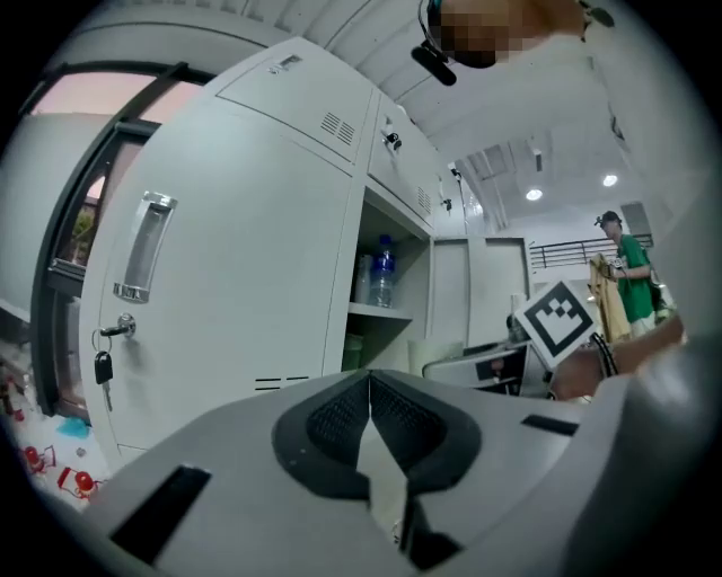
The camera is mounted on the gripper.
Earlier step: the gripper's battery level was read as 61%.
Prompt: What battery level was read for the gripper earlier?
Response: 61%

Prompt: Would you say the closed locker door at pixel (x=237, y=259) or pixel (x=331, y=220) is farther from the camera?
Response: pixel (x=331, y=220)

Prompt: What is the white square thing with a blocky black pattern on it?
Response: It is a printed visual marker, like the tags used for camera tracking.

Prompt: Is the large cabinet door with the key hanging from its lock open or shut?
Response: It is shut.

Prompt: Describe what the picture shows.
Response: A fisheye view over a gripper shows a pale metal cabinet with doors and open shelves, with a person in a green shirt standing in the background.

